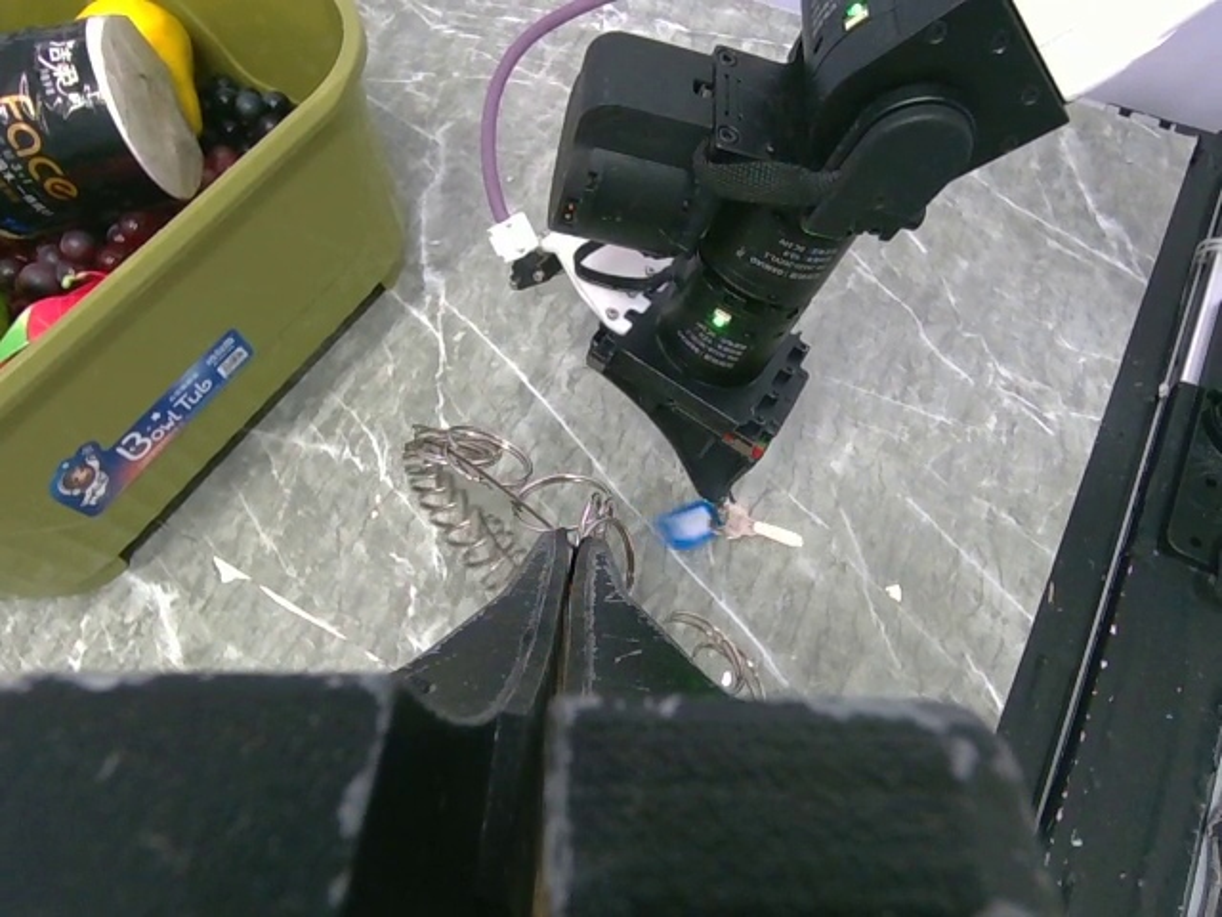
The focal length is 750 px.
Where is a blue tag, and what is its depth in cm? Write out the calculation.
Location: (86, 482)
Edge pixels: (65, 504), (236, 333)
Span in the image = √((236 − 65)² + (504 − 333)²) = 242 px
Real span ≈ 11.9 cm
Distance = focal length × real span / span in the image = 750 × 11.9 / 242 = 36.9 cm
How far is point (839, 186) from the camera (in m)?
0.23
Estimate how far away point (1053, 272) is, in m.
0.50
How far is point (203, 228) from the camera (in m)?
0.34
